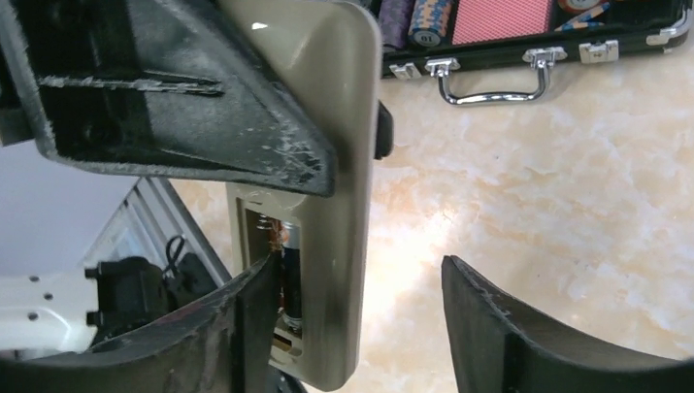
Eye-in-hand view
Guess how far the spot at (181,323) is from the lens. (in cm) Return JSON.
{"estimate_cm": 8.8}
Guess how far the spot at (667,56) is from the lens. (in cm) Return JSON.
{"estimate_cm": 32.6}
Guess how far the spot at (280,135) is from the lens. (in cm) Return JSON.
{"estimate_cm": 9.9}
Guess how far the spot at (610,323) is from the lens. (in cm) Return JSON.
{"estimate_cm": 29.6}
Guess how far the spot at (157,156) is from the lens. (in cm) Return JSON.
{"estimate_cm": 11.8}
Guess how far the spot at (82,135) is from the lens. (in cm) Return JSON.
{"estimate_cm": 11.9}
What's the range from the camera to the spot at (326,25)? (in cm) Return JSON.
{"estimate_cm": 9.6}
